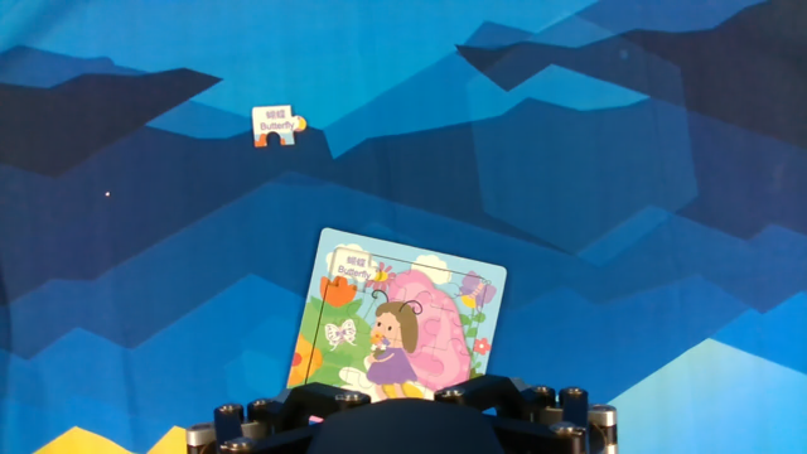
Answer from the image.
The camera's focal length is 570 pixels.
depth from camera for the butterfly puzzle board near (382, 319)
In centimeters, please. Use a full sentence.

Relative to the camera, the butterfly puzzle board near (382, 319) sits at a depth of 44 cm.

